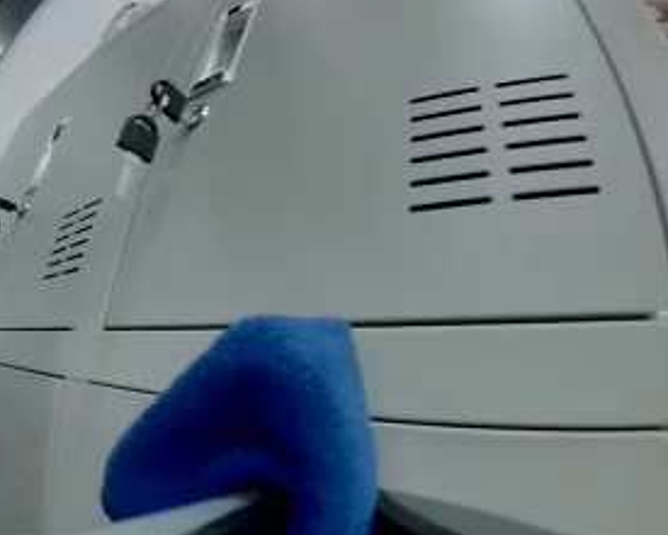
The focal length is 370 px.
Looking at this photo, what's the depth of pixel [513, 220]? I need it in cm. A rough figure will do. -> Maybe 12 cm.
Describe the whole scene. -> A gripper at the bottom of the view holds a folded blue cloth in front of a bank of grey lockers. The locker doors have slotted vents and label holders, and dark-headed keys hang from a lock.
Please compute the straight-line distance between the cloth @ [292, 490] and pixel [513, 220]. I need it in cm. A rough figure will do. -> That's roughly 11 cm.
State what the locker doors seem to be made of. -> Painted metal
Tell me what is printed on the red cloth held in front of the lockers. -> The cloth is blue, not red, and no print is visible on it.
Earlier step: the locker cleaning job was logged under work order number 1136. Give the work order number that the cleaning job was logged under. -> Work order 1136
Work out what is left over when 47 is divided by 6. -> The remainder is 5, since 6 times 7 is 42.
